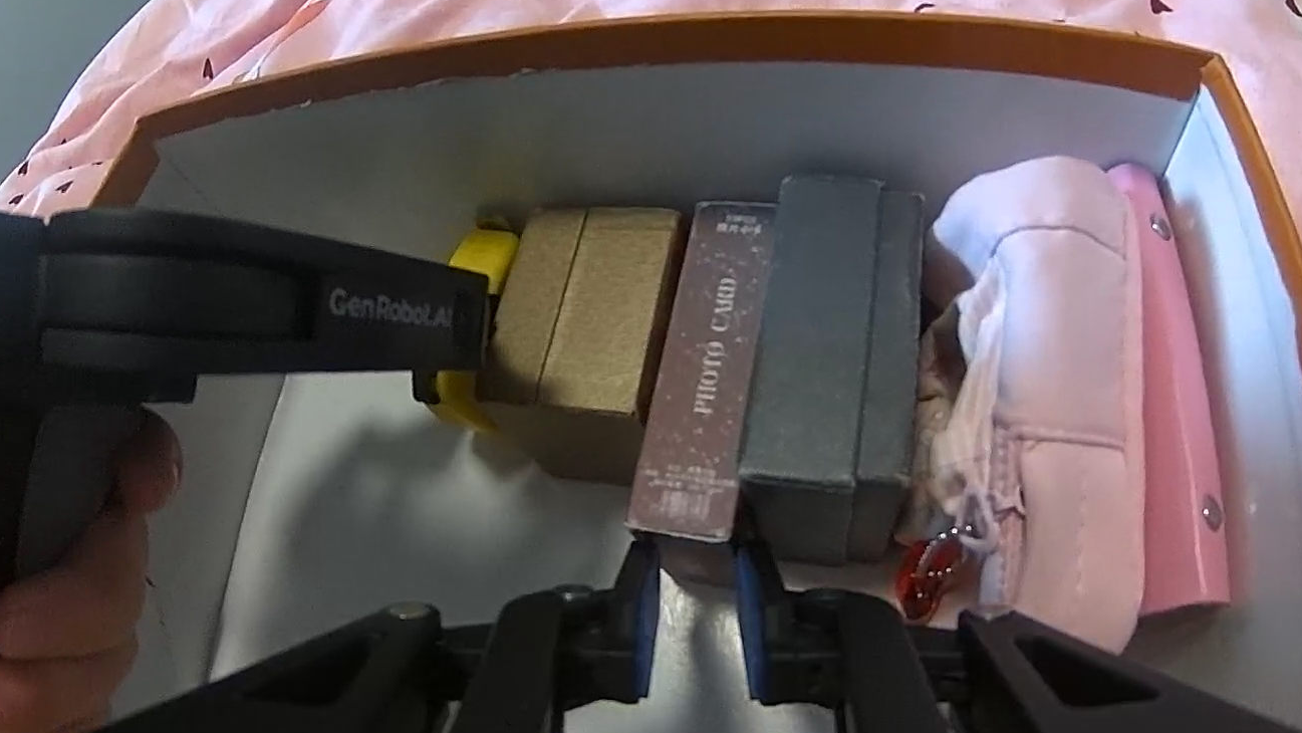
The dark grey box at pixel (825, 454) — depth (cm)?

about 14.3 cm

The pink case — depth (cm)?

about 11.6 cm

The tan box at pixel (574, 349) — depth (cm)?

about 18.4 cm

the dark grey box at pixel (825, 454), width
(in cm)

about 3.3 cm

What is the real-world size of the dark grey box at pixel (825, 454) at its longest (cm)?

about 9.2 cm

